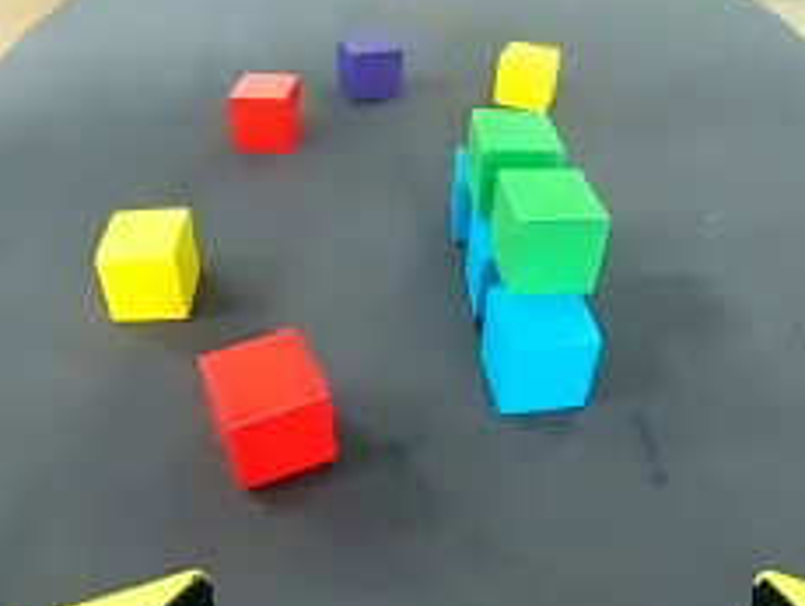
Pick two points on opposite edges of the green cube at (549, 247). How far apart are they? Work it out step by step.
Real size ≈ 4.0 cm
Edge pixels: (549, 169), (549, 292)
Apparent size = 292 - 169 = 123 px
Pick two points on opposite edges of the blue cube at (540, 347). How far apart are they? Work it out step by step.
Real size ≈ 3.7 cm
Edge pixels: (534, 410), (546, 295)
Apparent size = sqrt((546 - 534)^2 + (410 - 295)^2) = 116 px
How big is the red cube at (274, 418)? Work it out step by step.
Real size ≈ 4.0 cm
Edge pixels: (249, 340), (293, 473)
Apparent size = sqrt((293 - 249)^2 + (473 - 340)^2) = 140 px
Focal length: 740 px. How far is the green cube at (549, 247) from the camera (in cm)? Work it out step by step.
Distance = focal length * real size / apparent size = 740 * 4.0 / 123 = 24.1 cm
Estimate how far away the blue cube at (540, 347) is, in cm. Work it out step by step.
Distance = focal length * real size / apparent size = 740 * 3.7 / 116 = 23.6 cm
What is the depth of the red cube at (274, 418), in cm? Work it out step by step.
Distance = focal length * real size / apparent size = 740 * 4.0 / 140 = 21.1 cm
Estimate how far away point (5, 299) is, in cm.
24.9
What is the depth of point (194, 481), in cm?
20.2
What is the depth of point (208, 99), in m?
0.390
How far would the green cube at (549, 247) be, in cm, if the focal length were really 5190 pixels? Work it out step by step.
Distance = focal length * real size / apparent size = 5190 * 4.0 / 123 = 168.8 cm
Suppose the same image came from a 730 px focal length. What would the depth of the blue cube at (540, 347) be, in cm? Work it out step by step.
Distance = focal length * real size / apparent size = 730 * 3.7 / 116 = 23.3 cm
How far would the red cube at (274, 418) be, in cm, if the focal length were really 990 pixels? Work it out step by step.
Distance = focal length * real size / apparent size = 990 * 4.0 / 140 = 28.3 cm
